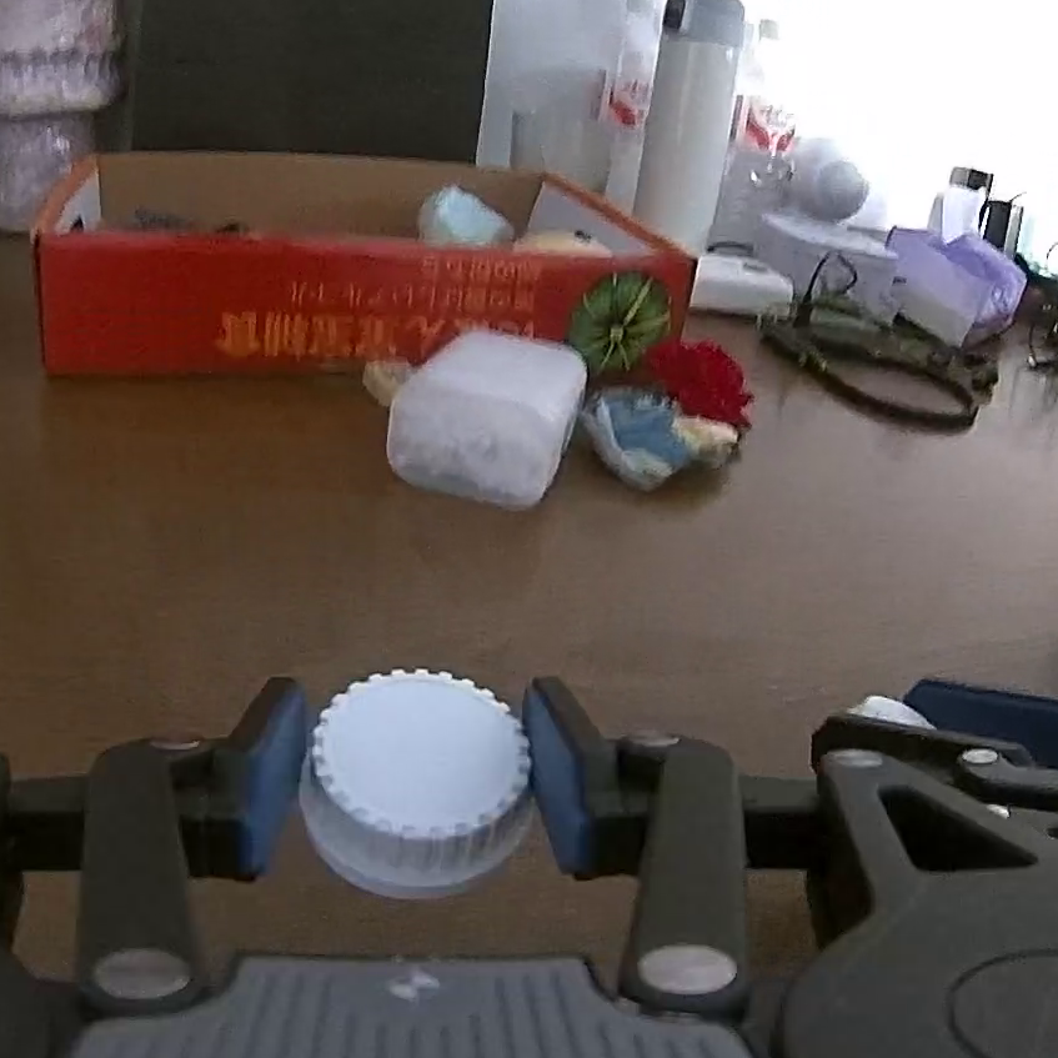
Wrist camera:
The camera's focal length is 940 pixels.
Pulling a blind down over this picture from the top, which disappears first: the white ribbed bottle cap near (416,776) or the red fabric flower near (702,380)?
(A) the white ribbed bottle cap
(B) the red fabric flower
B
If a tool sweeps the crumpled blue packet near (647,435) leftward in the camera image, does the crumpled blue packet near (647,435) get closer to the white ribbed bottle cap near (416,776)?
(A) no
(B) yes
B
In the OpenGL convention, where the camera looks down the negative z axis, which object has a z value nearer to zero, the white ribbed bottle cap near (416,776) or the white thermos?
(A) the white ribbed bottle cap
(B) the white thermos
A
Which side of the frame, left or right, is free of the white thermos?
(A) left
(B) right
A
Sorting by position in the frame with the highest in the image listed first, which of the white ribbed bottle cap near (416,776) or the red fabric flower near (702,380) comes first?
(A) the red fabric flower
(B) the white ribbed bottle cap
A
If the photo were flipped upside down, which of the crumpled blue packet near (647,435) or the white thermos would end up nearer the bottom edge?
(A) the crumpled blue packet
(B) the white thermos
B
